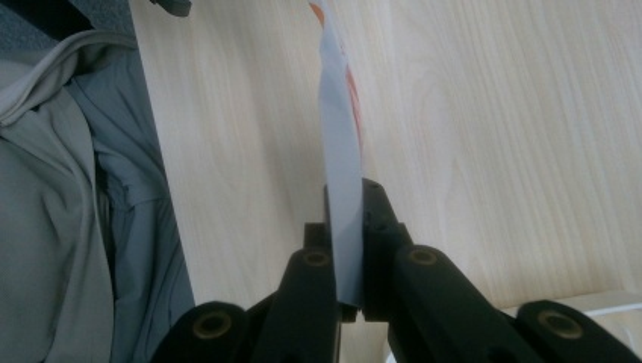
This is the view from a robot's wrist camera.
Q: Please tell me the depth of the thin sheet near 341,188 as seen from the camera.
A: 8.6 centimetres
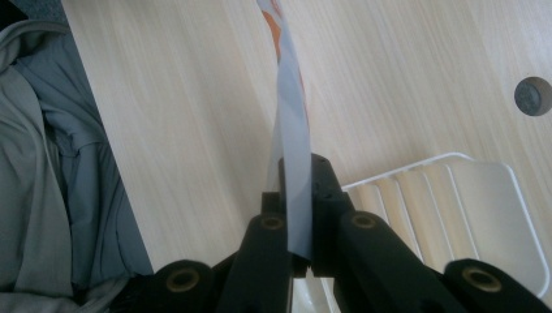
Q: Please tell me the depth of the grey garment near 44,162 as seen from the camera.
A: 36.5 centimetres
